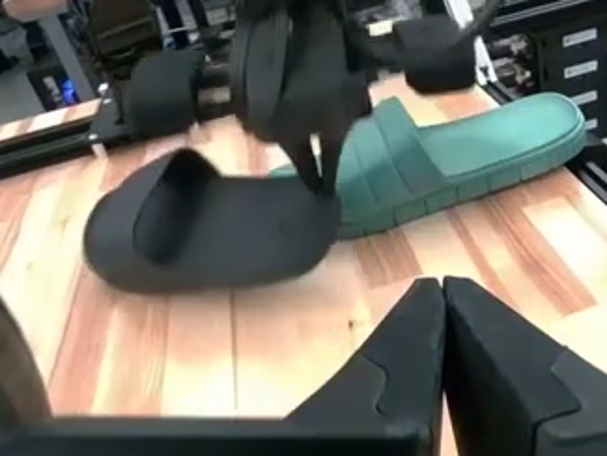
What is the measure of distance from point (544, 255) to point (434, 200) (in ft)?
0.314

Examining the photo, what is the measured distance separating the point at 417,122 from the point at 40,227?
0.381 m

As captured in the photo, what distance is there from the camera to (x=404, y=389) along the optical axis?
0.064 m

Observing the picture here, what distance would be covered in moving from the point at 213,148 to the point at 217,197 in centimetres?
19.5

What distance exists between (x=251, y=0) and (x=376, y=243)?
0.217 metres

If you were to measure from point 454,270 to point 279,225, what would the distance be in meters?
0.125

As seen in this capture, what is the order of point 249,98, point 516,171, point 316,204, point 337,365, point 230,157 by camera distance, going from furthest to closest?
point 230,157
point 516,171
point 316,204
point 337,365
point 249,98

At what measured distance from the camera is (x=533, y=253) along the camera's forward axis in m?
0.399

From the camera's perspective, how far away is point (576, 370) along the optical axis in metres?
0.065

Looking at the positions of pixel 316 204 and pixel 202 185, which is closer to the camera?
pixel 316 204

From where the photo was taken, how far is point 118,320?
466 mm

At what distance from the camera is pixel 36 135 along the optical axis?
77.3 cm

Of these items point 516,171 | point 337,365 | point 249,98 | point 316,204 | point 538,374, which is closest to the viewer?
point 538,374

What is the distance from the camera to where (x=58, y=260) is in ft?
1.830

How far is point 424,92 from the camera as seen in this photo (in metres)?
0.327

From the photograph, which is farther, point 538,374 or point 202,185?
point 202,185

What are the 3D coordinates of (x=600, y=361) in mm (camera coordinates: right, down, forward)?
(163, 74, 316)

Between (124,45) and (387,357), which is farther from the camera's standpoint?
(124,45)

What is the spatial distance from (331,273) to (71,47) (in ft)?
6.003

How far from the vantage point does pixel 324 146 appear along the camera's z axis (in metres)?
0.358

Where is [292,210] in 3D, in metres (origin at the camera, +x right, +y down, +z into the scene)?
(-0.006, -0.013, 0.426)

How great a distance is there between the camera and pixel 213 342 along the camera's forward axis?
0.417 m

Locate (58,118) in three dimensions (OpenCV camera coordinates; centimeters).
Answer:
(-32.2, -14.7, 85.0)
